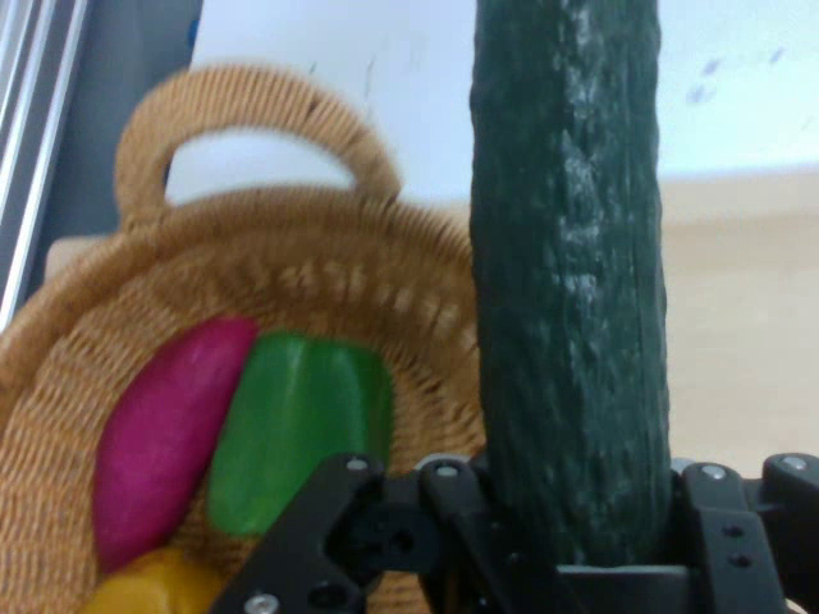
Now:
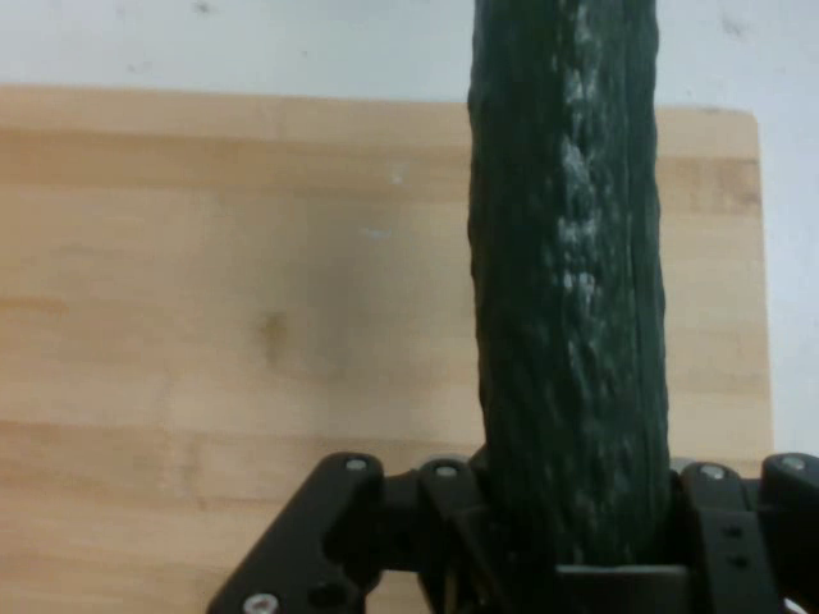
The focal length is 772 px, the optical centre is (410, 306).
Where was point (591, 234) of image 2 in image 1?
moved
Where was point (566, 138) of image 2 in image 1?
moved
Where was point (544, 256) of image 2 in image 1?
moved
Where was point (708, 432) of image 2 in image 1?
out of view
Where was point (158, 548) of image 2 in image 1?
out of view
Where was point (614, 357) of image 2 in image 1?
moved
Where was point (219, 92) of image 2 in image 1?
[760, 176]
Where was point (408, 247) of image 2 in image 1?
out of view
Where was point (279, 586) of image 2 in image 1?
on the gripper
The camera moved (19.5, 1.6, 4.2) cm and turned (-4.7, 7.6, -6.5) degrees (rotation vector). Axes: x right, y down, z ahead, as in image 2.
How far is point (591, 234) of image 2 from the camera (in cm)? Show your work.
Same point in image 1: it moved, so can't triangulate
Depth ≈ 12.0 cm
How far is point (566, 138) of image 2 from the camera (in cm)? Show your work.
Same point in image 1: it moved, so can't triangulate
Depth ≈ 12.0 cm
